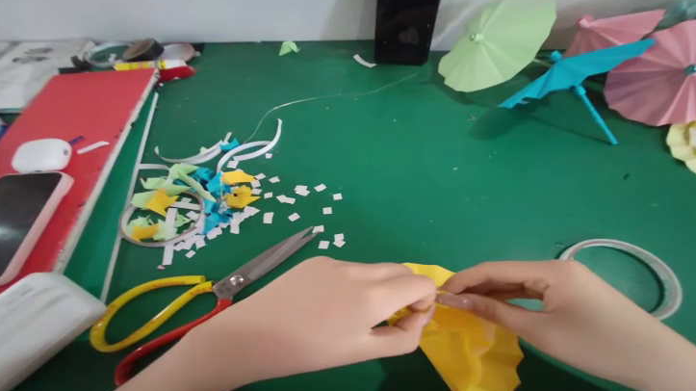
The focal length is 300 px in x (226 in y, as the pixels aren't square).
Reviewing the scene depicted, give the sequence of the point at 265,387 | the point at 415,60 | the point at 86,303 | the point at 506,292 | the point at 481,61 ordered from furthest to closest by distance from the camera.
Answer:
the point at 415,60
the point at 481,61
the point at 86,303
the point at 265,387
the point at 506,292

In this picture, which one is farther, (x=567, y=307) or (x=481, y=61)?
(x=481, y=61)

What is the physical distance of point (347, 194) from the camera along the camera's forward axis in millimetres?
314

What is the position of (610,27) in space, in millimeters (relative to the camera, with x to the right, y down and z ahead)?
(284, -240, 340)

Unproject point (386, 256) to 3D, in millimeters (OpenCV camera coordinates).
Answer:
(35, 73, 264)

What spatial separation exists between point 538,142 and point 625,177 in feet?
0.316

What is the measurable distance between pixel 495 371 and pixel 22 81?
0.732 meters

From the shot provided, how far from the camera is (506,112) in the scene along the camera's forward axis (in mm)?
373

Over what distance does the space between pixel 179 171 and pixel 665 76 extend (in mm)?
525

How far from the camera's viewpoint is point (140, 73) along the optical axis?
1.479 feet

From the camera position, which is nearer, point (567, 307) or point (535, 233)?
point (567, 307)

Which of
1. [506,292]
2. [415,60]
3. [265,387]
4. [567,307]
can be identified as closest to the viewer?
[567,307]

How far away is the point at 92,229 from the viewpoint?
0.305 m

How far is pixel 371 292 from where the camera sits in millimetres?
136

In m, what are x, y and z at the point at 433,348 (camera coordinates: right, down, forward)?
(0.055, 0.131, 0.182)

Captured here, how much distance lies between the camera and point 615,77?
349 millimetres

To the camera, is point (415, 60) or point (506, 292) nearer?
point (506, 292)

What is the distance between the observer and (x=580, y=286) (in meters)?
0.136

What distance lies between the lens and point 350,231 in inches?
11.19

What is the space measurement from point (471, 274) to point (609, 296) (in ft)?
0.210

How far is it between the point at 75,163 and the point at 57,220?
92 millimetres

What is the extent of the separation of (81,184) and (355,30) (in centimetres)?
44.6

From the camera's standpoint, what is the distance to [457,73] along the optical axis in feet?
1.306
